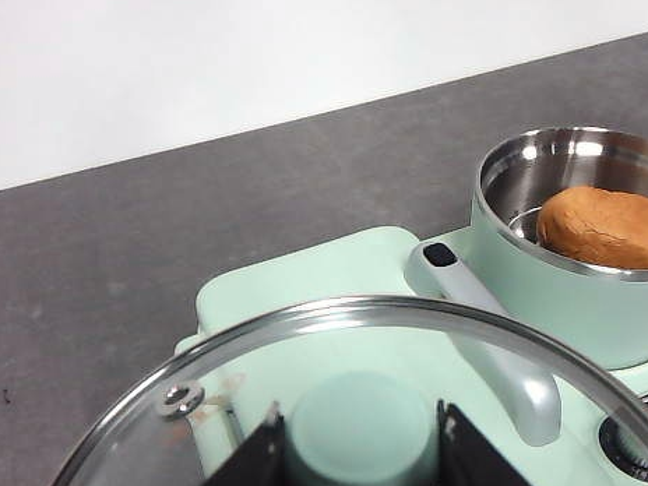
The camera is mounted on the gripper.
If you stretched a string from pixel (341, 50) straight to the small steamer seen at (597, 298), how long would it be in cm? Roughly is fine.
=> 48 cm.
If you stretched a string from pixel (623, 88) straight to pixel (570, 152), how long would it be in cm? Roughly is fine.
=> 41 cm.
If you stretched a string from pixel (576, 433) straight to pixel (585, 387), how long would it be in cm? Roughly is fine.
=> 18 cm.
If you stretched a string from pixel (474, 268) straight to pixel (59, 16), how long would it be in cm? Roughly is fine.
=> 45 cm.
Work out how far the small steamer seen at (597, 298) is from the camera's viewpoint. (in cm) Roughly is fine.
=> 35 cm.
